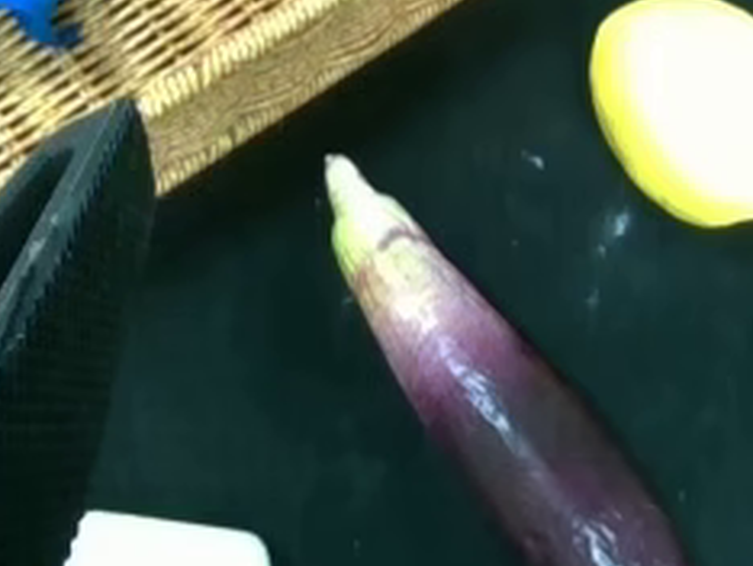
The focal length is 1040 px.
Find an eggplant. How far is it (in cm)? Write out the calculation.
Position in the image: (503, 413)
Endpoints: (442, 446), (545, 364)
Apparent span = √((545 - 442)² + (446 - 364)²) = 132 px
Real span ≈ 3.8 cm
Depth = focal length · real span / apparent span = 1040 · 3.8 / 132 = 29.9 cm
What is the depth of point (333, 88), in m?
0.36
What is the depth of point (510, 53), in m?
0.38
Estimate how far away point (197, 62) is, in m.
0.28
